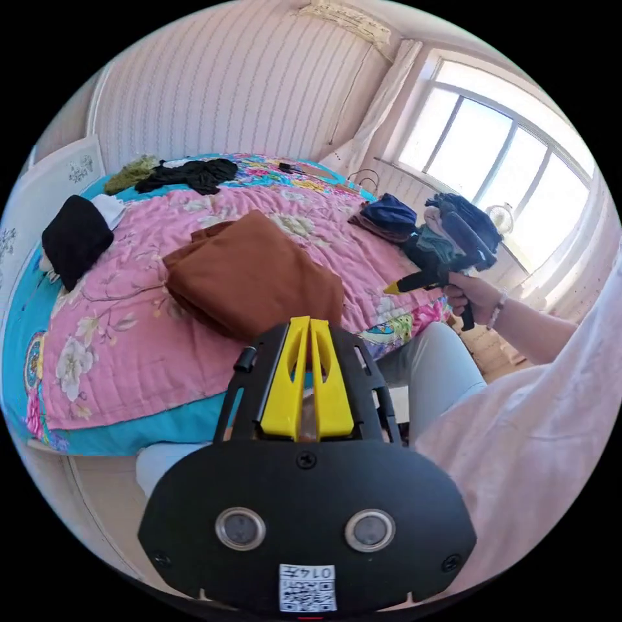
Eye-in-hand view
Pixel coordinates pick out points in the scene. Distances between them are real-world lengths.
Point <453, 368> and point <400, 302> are 23.7 cm apart.
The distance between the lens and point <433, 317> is 54.8 cm.
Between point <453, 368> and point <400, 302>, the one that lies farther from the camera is point <400, 302>.
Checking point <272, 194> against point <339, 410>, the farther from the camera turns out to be point <272, 194>.
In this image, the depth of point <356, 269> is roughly 50.9 cm.
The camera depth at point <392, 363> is 56.2 cm.
